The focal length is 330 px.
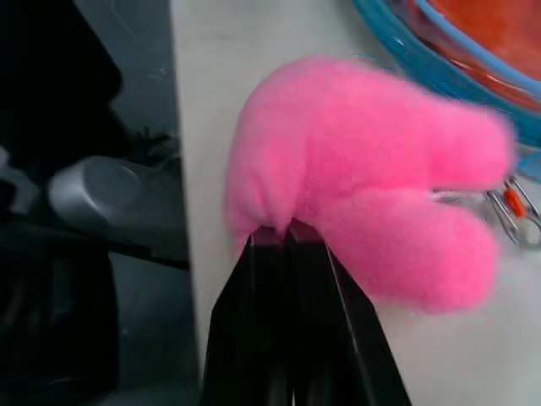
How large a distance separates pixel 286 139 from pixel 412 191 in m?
0.04

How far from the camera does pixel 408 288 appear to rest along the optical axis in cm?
8.4

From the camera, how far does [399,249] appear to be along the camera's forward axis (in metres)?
0.09

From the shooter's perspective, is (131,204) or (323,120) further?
(131,204)

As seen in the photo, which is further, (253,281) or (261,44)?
(261,44)

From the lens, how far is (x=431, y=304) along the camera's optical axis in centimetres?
8.2

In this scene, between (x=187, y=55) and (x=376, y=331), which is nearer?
(x=376, y=331)

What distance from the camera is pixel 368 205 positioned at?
0.09 meters

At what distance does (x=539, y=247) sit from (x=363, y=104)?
10.9 centimetres

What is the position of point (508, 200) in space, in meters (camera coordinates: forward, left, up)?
(0.149, -0.110, 0.001)

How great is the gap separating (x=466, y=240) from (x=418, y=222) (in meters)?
0.01

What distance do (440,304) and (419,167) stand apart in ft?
0.13

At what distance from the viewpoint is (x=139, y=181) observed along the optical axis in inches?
15.47

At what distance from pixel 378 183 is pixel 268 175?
0.03 m

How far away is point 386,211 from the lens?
9.1 cm

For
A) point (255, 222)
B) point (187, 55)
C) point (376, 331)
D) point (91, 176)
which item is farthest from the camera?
point (91, 176)

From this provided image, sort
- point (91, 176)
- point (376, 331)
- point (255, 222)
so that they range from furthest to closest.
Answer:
1. point (91, 176)
2. point (255, 222)
3. point (376, 331)

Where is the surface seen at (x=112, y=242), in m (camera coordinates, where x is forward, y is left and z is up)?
(0.397, 0.184, -0.047)

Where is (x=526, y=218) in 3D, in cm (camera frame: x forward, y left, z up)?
(14.5, -11.5, -0.7)

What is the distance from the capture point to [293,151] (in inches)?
3.64

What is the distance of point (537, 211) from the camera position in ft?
0.47

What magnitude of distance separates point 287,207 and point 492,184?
0.07 meters

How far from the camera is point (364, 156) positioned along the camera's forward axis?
94mm
